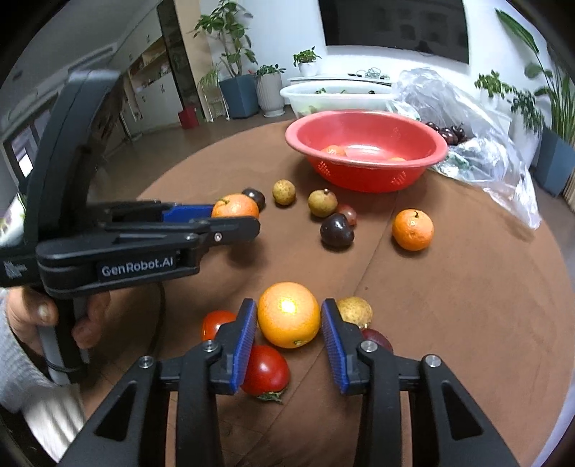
Which of the orange at pixel (288, 310) or the dark purple fruit at pixel (336, 232) could the wrist camera touch with a shorter straight move? Return JSON. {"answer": "the orange"}
Would a stick that only spans the distance from the camera to the dark purple fruit at pixel (336, 232) be long enough to touch the orange at pixel (288, 310) from the camera? Return JSON. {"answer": "yes"}
